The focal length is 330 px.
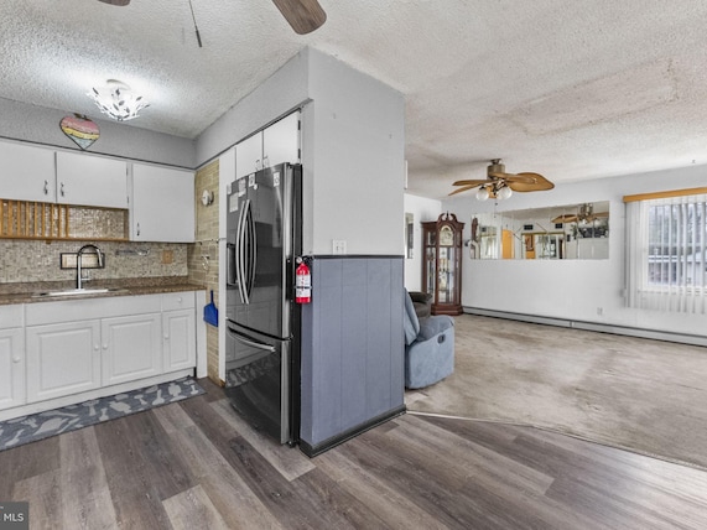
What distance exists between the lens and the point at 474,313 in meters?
7.28

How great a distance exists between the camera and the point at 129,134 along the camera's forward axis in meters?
3.25

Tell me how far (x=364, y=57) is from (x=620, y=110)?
2492mm

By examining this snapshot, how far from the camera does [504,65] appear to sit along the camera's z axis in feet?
7.71

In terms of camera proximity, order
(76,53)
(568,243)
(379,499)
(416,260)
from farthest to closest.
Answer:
(416,260)
(568,243)
(76,53)
(379,499)

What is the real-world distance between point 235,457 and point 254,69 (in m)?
2.61

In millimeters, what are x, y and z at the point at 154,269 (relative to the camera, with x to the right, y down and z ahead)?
(-2246, 47, 3651)

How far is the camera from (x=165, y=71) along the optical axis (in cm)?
233

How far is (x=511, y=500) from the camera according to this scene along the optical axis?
1770mm

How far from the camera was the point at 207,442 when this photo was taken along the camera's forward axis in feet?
7.25

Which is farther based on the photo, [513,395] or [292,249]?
[513,395]

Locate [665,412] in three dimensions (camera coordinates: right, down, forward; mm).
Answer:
(2518, 1198, 2820)

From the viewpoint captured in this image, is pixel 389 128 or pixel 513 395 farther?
pixel 513 395

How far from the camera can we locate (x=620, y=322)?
5.59 m

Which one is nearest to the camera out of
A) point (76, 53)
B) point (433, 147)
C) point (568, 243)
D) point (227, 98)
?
point (76, 53)

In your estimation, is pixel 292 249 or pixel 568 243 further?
pixel 568 243

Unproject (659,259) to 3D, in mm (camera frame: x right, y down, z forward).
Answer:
(4586, -86, 5235)

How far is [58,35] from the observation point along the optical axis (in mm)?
1912

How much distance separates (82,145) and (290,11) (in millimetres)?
2877

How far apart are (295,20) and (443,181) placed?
16.5ft

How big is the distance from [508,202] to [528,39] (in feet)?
16.9

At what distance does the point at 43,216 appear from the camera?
115 inches

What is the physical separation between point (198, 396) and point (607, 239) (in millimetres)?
6418
